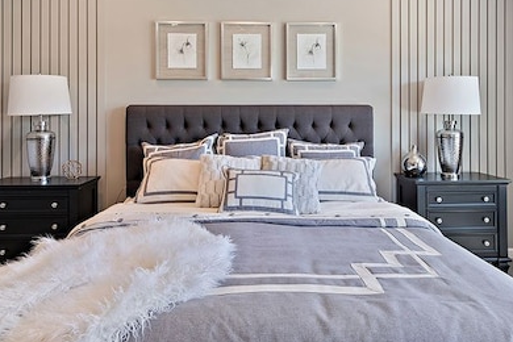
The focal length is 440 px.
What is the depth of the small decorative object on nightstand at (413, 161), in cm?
342.6
